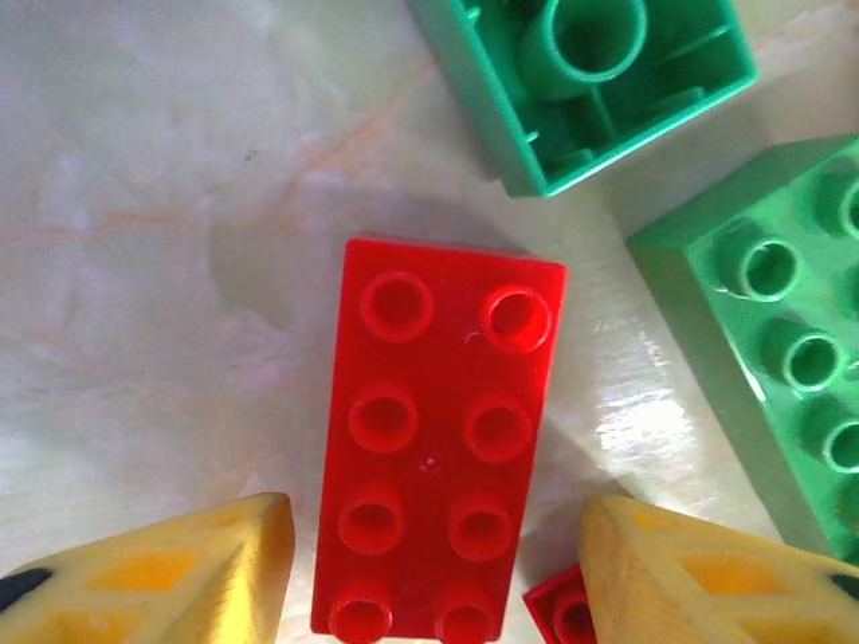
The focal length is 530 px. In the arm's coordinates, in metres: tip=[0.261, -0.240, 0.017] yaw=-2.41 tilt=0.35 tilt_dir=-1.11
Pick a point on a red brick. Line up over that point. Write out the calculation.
Red brick: at (436, 450)
Where the gripper would land: (435, 486)
Gap right in the picture: about -0.001 m
Gap up in the picture: about 0.013 m
Picture right, in the arm's axes = (cos(yaw), sin(yaw)) = (cos(-2.41), sin(-2.41)) = (-0.744, -0.668)
Picture up, in the arm's axes = (-sin(yaw), cos(yaw)) = (0.668, -0.744)
Move = gap right * picture right + gap up * picture up = -0.001 * (-0.744, -0.668) + 0.013 * (0.668, -0.744) = (0.009, -0.009) m
New position = tip + move = (0.261, -0.240) + (0.009, -0.009) = (0.270, -0.249) m
Length of the move = sqrt(0.009^2 + (-0.009)^2) = 0.013 m
Lined up to begin with (within 0.02 m)? 0.013 < 0.02, so yes
